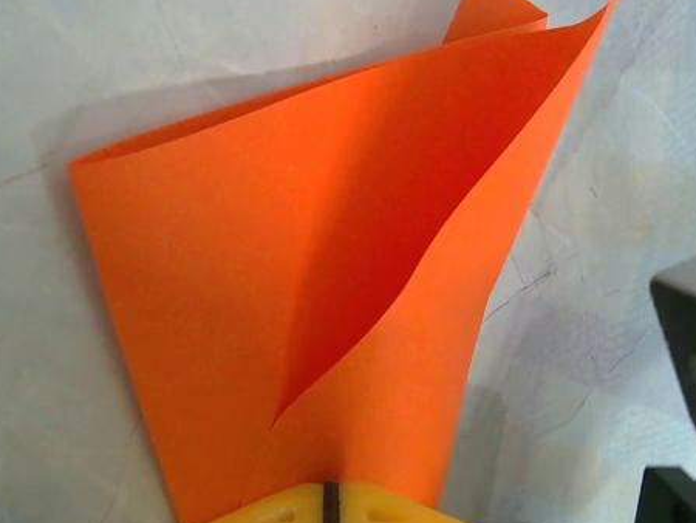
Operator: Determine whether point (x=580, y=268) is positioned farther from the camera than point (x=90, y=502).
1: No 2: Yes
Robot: 2
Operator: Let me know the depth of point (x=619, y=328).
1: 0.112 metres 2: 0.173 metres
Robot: 2
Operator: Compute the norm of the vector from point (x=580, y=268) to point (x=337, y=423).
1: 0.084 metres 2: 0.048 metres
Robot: 1
